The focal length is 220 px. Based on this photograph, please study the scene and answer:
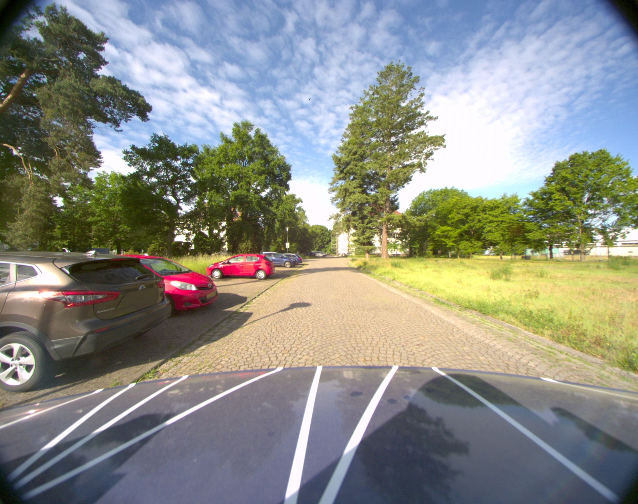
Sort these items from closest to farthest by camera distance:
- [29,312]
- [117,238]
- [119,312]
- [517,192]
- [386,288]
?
1. [29,312]
2. [119,312]
3. [386,288]
4. [517,192]
5. [117,238]

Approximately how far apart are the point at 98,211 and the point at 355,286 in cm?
5168

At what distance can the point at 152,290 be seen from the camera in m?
3.72

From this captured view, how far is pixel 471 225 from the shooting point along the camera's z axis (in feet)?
114

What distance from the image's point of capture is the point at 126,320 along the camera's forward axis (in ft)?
10.5

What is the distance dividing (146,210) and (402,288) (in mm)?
34906

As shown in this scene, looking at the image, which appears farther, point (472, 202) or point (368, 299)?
point (472, 202)

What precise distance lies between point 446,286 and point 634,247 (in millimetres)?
122298

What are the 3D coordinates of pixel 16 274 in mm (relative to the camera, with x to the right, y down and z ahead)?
(-3732, 240, 2755)

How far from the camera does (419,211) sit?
5657cm

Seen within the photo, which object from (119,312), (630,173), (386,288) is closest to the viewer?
(119,312)

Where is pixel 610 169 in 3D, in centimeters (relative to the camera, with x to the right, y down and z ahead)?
(2676, -781, 2065)

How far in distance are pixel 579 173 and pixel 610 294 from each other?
71.7 feet

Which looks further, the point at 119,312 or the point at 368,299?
the point at 368,299

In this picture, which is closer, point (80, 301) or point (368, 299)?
point (80, 301)

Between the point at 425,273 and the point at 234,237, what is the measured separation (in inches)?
1288

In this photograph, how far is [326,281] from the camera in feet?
41.4

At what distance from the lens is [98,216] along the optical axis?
41.8 metres

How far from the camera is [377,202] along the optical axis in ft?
120

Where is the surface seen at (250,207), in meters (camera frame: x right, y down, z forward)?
(-11.90, -7.99, 38.37)

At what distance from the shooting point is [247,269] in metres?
12.8

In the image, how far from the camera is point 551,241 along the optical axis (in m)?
24.2

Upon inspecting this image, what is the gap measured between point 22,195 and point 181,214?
16.8m
